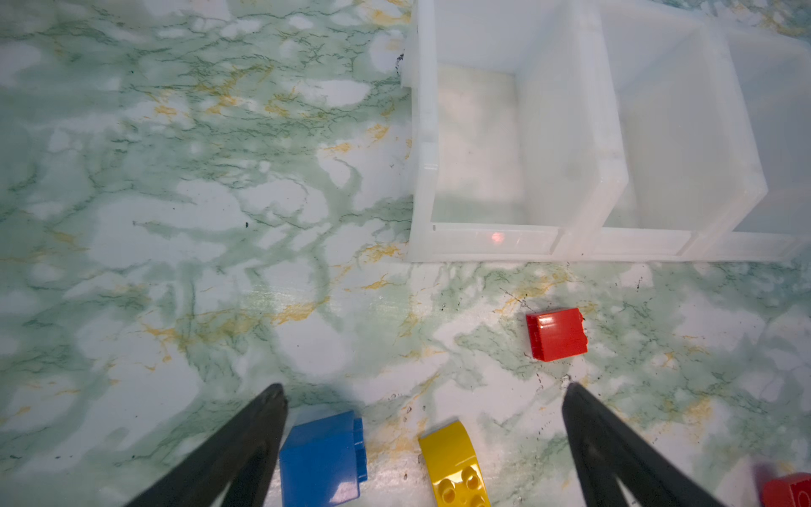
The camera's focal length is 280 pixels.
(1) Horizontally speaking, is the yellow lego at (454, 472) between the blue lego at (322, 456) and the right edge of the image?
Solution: yes
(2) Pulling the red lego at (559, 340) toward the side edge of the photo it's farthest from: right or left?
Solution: left
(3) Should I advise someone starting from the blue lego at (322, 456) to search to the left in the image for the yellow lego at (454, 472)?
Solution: no
